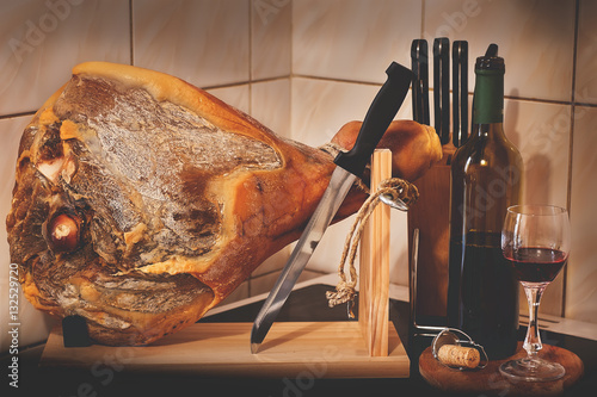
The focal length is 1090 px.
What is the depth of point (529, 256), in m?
1.035
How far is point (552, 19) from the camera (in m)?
1.242
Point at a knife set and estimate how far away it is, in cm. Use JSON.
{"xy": [439, 173], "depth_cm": 123.7}
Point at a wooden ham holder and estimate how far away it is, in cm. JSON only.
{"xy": [284, 336], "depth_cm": 114.0}
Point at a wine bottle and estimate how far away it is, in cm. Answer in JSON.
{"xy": [484, 218], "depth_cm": 113.2}
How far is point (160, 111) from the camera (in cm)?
106.1
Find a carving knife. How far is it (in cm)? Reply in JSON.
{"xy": [334, 193], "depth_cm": 107.1}
